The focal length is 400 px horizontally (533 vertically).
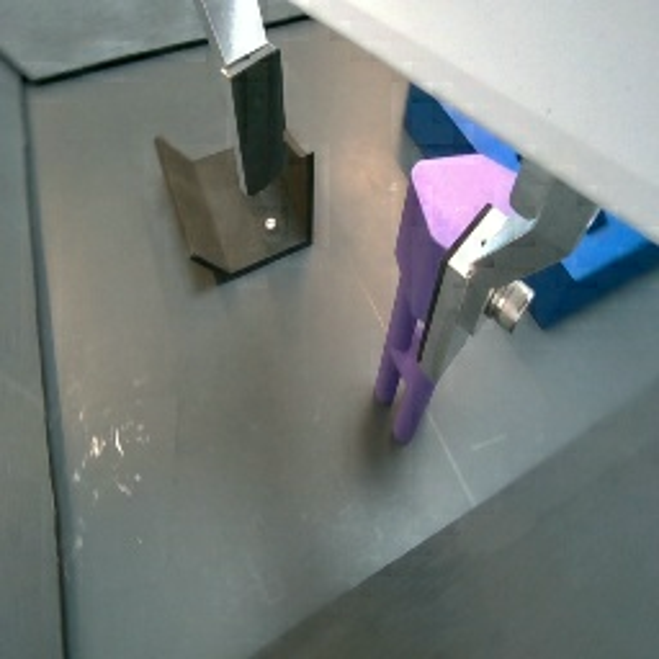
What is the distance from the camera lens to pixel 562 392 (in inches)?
12.10

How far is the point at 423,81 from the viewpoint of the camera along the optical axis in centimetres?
8.0

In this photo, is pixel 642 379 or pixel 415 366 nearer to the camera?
pixel 415 366

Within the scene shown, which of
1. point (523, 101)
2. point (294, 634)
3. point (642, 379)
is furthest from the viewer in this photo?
point (642, 379)

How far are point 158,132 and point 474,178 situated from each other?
1.177 feet

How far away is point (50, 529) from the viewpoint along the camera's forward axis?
24.1cm

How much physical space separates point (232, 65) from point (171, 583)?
8.74 inches

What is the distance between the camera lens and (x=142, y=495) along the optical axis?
264 millimetres

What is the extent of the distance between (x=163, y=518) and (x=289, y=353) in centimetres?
12.3

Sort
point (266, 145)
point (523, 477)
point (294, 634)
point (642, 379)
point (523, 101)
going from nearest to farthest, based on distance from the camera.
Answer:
point (523, 101), point (266, 145), point (294, 634), point (523, 477), point (642, 379)

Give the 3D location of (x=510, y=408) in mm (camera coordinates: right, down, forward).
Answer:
(142, 44, 300)

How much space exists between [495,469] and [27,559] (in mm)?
294

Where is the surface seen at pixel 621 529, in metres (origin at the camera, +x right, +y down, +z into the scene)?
(0.157, 0.079, 0.208)

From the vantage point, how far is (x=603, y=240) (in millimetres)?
308

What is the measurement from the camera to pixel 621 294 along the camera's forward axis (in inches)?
13.81

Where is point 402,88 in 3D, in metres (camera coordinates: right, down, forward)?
(0.096, -0.215, 0.476)

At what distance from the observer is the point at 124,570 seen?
244 millimetres

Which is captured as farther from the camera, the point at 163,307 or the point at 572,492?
the point at 163,307

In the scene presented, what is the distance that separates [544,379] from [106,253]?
1.225ft

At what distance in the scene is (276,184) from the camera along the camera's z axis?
38.4 centimetres

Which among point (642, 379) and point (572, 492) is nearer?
point (572, 492)

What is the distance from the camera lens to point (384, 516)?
263 millimetres

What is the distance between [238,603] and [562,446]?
0.779 feet
